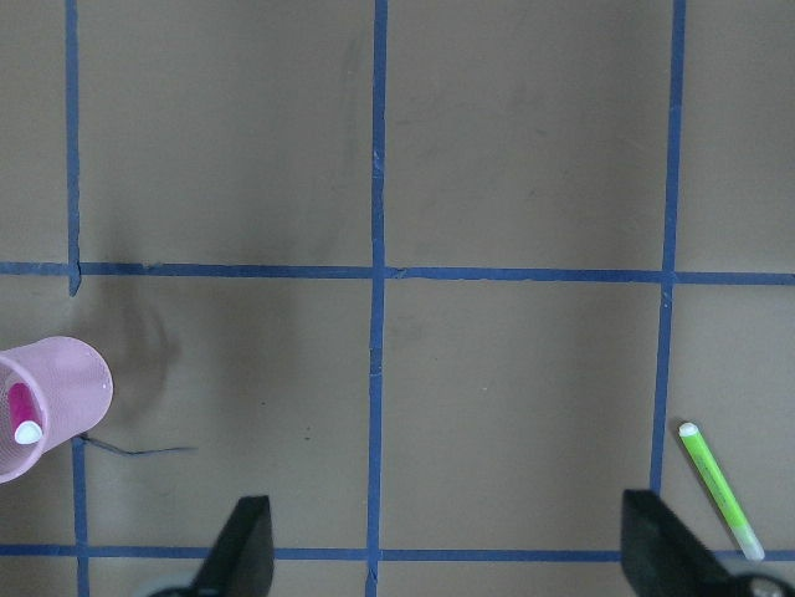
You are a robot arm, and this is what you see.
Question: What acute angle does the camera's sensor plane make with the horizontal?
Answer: 5 degrees.

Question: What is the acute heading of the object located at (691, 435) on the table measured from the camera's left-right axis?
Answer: 59 degrees.

